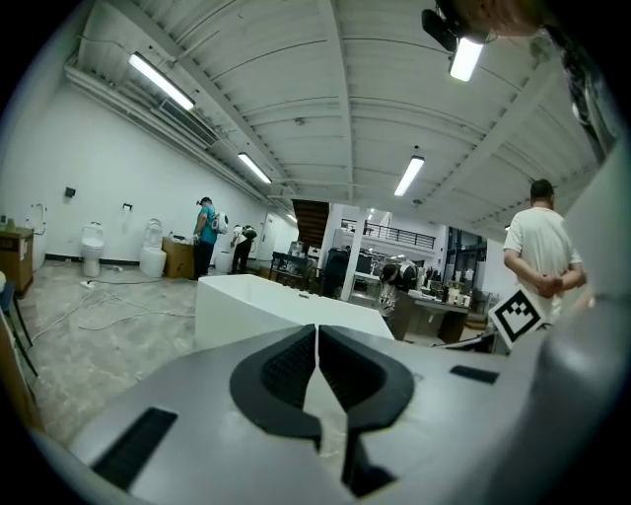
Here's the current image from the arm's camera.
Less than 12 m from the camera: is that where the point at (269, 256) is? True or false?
True.
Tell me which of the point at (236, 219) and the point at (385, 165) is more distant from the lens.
point at (236, 219)
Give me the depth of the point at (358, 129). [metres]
1.87
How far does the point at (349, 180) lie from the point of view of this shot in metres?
3.06
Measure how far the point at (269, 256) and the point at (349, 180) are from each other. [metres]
4.87
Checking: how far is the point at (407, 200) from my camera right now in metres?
3.67
